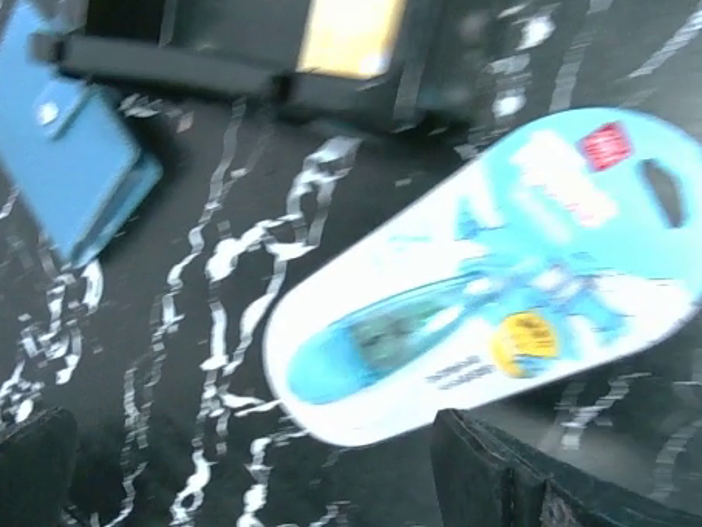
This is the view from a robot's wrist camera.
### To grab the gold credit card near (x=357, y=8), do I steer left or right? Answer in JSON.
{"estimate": "right"}

